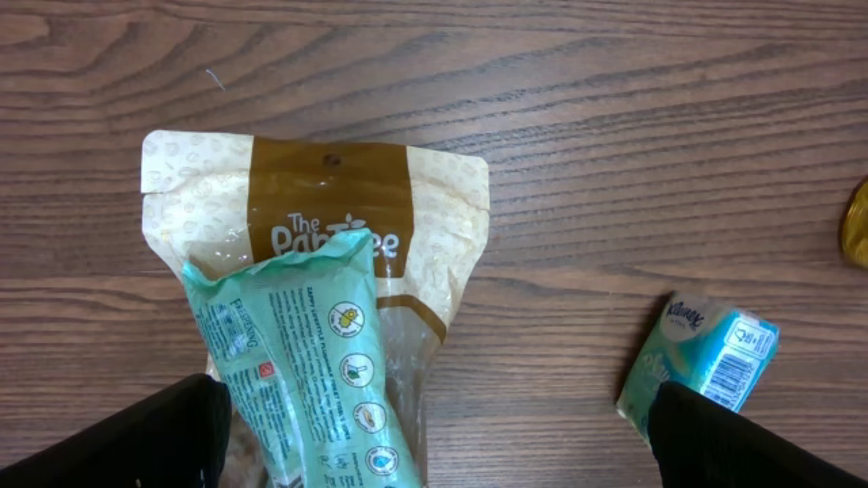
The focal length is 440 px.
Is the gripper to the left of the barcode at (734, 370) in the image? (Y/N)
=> Y.
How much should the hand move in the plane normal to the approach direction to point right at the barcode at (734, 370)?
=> 5.2 in right, 2.4 in down.
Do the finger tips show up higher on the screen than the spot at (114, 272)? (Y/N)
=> N.
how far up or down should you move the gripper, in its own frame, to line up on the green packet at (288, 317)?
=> 0.8 in down.
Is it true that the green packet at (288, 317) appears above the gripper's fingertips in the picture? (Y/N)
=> Y.
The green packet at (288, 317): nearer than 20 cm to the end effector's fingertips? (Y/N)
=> Y.
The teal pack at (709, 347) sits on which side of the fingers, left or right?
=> Right.
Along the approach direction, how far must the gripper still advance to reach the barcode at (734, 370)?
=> 3.0 in.
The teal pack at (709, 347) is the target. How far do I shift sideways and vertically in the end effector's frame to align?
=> 4.8 in right, 2.1 in down.
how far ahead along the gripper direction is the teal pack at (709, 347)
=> 3.3 in.
